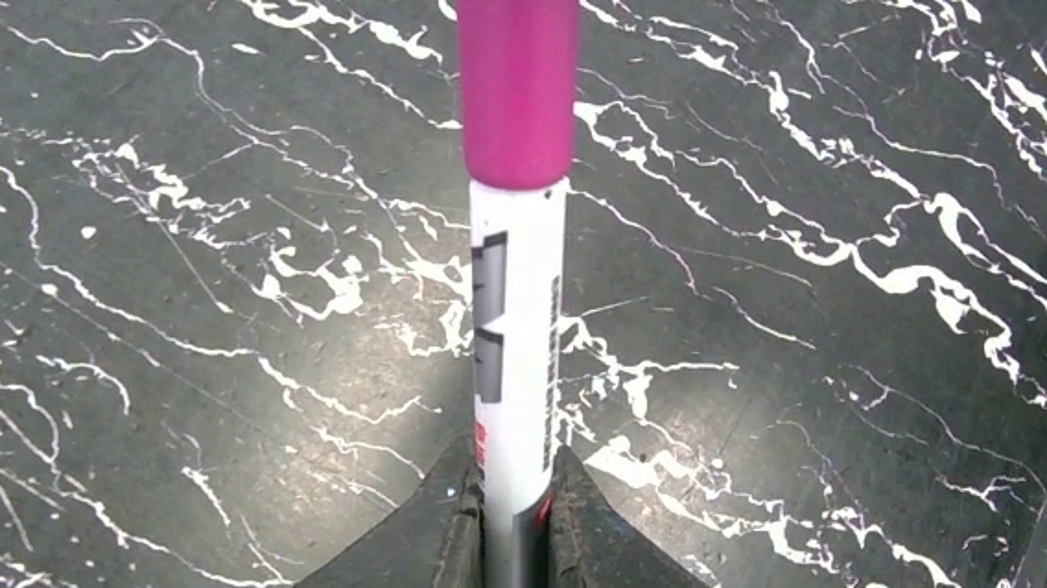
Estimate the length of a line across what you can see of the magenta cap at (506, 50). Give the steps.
Real size ≈ 1.1 cm
Endpoints: (459, 50), (577, 50)
Apparent size = 577 − 459 = 118 px
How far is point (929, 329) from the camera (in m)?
0.370
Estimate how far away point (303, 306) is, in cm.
32.2
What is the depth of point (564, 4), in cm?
6.9
